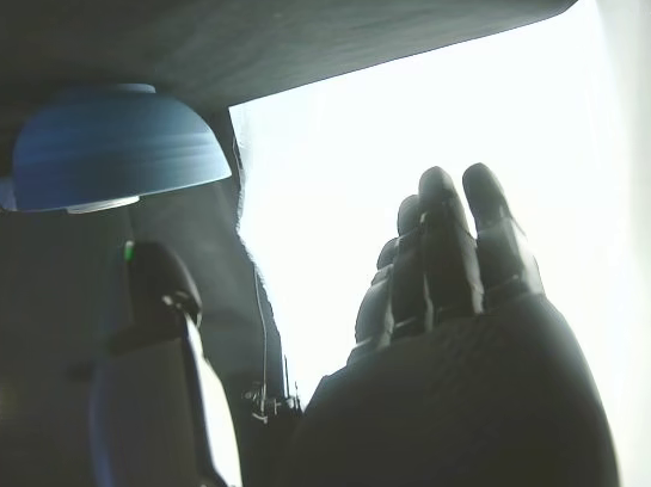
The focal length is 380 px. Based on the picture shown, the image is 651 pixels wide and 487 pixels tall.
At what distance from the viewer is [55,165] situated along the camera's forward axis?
8.65 inches

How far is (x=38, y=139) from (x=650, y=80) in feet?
1.141

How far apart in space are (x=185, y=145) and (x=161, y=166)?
0.022 metres

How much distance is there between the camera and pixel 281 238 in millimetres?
527

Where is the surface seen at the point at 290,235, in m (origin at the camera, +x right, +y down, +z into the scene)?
(-0.045, -0.011, 0.519)

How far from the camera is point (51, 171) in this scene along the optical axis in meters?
0.220

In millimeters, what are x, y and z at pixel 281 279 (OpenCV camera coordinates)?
(-62, 52, 558)

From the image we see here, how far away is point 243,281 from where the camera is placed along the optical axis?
771mm

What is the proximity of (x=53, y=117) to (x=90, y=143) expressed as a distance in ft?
0.100

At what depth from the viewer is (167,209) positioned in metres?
0.704

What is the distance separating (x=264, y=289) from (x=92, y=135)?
1.259ft

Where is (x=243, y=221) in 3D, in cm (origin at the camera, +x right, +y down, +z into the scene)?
(-11.3, -3.1, 53.9)

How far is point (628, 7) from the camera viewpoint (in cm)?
17.8

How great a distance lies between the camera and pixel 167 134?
0.774 ft

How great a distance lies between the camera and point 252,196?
1.713 ft

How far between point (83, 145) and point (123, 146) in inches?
0.81

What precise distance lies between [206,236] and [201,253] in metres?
0.035

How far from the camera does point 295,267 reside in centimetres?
53.9
